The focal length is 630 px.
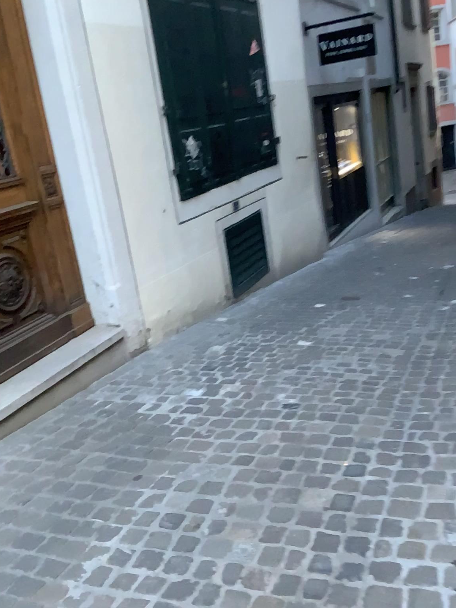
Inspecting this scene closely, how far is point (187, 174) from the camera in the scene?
185 inches

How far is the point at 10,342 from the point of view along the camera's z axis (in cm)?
344

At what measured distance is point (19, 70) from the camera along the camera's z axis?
11.4 ft

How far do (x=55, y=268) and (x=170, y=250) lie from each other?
0.97m

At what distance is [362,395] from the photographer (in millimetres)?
3117

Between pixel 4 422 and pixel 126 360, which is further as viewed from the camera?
pixel 126 360

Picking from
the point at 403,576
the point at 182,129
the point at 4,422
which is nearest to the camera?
the point at 403,576

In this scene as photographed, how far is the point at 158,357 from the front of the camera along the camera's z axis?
402cm

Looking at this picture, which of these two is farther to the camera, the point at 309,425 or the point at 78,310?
the point at 78,310

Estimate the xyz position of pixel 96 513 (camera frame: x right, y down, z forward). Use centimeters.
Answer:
(-48, 76, 235)

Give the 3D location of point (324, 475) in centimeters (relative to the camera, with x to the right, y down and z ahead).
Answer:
(36, 65, 241)

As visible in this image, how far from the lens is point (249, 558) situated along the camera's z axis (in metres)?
2.00

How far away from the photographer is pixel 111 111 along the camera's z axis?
390 centimetres

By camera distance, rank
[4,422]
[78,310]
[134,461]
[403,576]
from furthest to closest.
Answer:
[78,310] → [4,422] → [134,461] → [403,576]

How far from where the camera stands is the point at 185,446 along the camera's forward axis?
2.79 meters

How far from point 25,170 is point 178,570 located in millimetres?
2426

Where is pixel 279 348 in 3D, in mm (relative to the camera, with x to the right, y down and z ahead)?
(324, 279, 3969)

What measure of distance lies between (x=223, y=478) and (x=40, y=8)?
276 centimetres

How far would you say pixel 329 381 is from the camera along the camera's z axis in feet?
11.0

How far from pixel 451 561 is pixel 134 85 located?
3.34m

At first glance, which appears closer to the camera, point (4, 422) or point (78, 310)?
point (4, 422)

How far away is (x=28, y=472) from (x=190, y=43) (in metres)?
3.37

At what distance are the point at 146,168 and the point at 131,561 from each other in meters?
2.79
